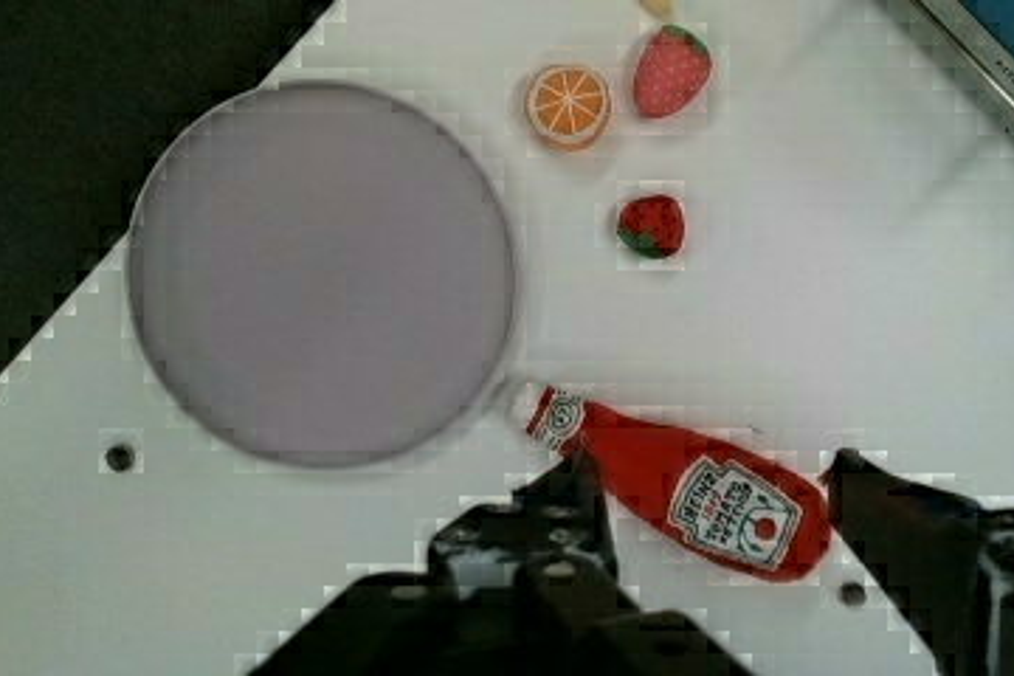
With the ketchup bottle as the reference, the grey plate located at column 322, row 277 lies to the left in the picture.
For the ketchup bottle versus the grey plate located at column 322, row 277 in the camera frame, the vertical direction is down.
